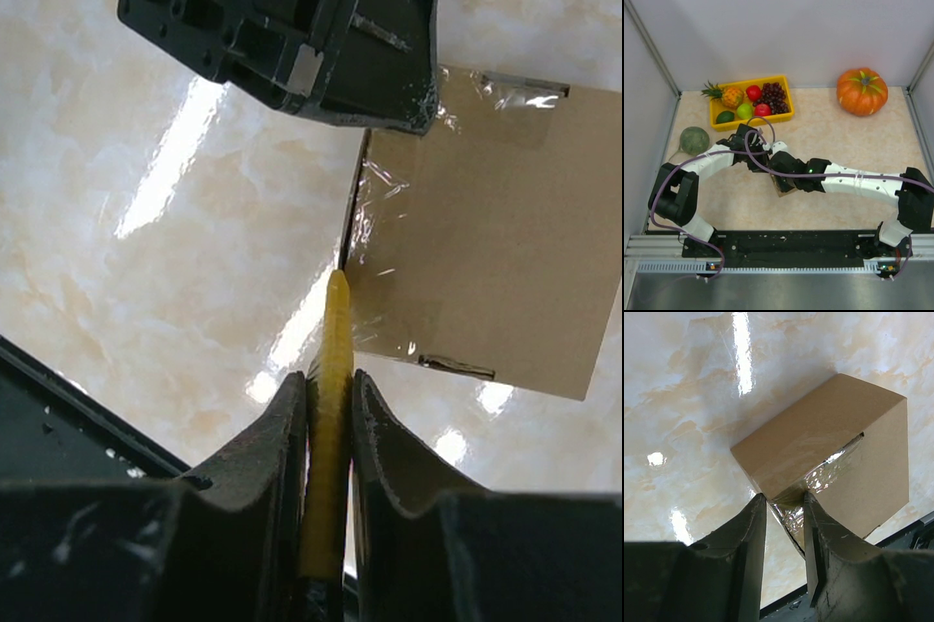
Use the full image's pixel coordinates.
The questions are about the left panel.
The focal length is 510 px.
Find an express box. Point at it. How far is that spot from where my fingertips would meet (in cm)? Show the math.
Where the fingertips would meet: pixel (333, 384), depth ≈ 14.9 cm
Express box: pixel (516, 233), depth ≈ 18.5 cm
Forward = object depth − fingertip depth = 18.5 − 14.9 = 3.6 cm
Right of the fingertips ≈ 6.6 cm
Down from the fingertips ≈ -5.0 cm
Total distance = √(forward² + right² + down²) = √(3.6² + 6.6² + (-5.0)²) = 9.0 cm
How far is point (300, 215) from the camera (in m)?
0.25
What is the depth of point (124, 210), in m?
0.27
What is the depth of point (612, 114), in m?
0.17
